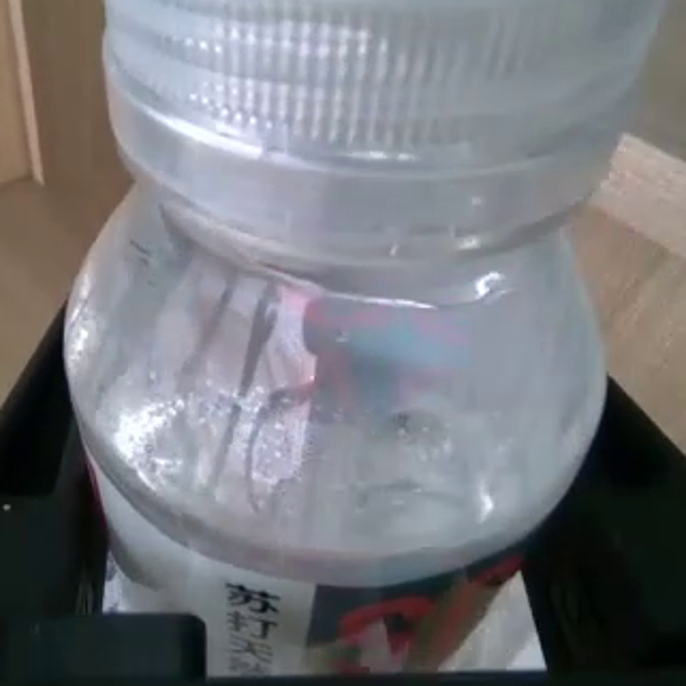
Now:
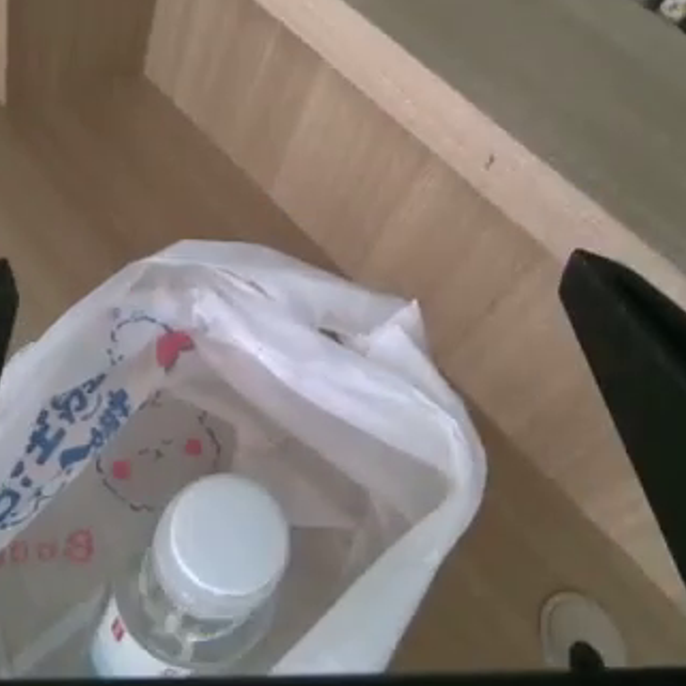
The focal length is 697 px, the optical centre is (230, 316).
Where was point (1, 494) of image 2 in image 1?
hidden
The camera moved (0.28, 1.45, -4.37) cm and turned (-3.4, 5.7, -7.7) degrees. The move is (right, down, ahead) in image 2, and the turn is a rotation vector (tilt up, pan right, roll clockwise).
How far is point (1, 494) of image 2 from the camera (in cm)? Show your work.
Match in image 1: hidden, so can't triangulate
Depth by eye ≈ 31.2 cm
